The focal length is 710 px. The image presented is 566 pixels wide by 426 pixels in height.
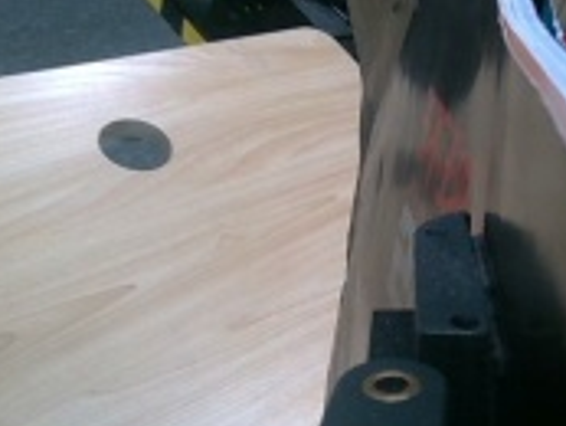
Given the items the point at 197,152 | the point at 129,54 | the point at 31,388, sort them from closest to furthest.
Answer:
1. the point at 31,388
2. the point at 197,152
3. the point at 129,54

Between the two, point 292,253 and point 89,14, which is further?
point 89,14

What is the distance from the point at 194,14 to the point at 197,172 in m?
1.219

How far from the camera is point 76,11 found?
1576 mm

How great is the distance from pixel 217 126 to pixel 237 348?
195 mm

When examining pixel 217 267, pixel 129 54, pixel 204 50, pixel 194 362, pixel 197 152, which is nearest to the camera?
pixel 194 362

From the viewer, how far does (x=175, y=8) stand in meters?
1.673

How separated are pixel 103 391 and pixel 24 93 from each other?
0.232m

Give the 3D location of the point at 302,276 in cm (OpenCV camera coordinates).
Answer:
(1.5, 4.5, 50.1)

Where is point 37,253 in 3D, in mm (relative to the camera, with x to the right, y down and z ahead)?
(-141, 25, 452)

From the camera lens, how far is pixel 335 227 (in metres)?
0.541

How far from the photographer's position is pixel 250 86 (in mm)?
613

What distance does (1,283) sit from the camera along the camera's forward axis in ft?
1.423

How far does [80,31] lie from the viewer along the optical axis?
1.537 meters

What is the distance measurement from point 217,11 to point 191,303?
53.24 inches

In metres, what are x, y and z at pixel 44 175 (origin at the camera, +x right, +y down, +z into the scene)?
(-0.149, -0.024, 0.492)

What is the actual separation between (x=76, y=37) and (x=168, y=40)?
7.30 inches

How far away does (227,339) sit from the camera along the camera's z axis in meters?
0.451

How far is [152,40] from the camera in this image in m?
1.593

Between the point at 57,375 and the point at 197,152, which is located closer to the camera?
the point at 57,375

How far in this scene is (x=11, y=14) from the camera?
59.35 inches

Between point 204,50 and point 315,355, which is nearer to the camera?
point 315,355

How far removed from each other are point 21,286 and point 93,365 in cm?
6.3
